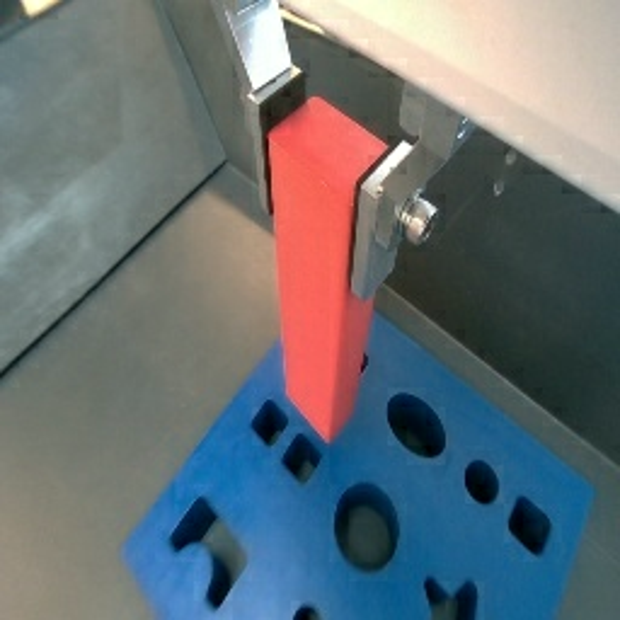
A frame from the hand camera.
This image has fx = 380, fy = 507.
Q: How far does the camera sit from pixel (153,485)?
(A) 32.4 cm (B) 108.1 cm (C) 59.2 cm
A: (A) 32.4 cm
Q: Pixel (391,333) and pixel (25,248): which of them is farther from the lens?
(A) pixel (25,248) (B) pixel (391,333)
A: (A) pixel (25,248)
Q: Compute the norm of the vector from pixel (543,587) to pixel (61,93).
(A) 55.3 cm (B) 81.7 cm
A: (A) 55.3 cm
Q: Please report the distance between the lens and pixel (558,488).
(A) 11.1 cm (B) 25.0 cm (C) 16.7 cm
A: (B) 25.0 cm
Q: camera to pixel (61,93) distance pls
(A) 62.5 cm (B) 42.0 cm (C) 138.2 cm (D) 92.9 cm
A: (B) 42.0 cm
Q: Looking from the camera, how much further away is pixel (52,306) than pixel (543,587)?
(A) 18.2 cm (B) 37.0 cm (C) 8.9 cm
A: (A) 18.2 cm
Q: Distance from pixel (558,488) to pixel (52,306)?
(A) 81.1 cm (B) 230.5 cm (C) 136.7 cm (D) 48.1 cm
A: (D) 48.1 cm
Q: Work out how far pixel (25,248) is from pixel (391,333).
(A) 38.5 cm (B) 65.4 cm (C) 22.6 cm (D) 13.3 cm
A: (A) 38.5 cm
